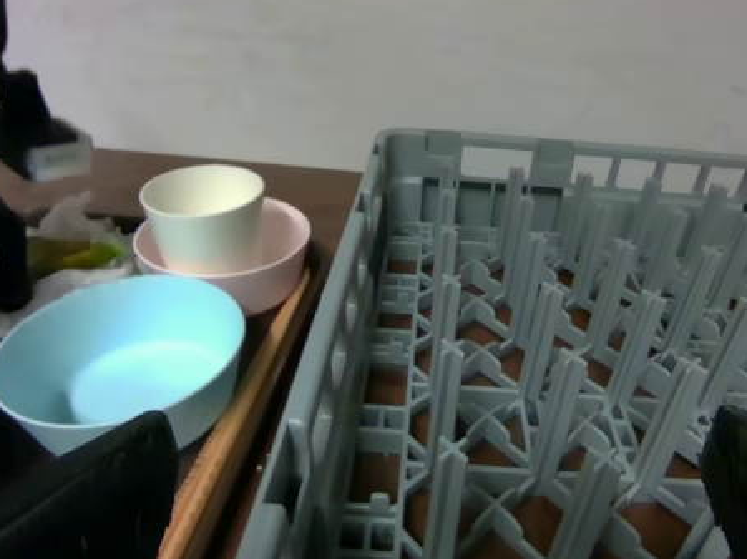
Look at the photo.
| the pinkish bowl near [259, 286] horizontal side vs hand | left |
| tool tip to the light-blue bowl near [123, 352] (centimeters) | 29 |
| fingertips to the pinkish bowl near [259, 286] along approach axis (centimeters) | 24 |
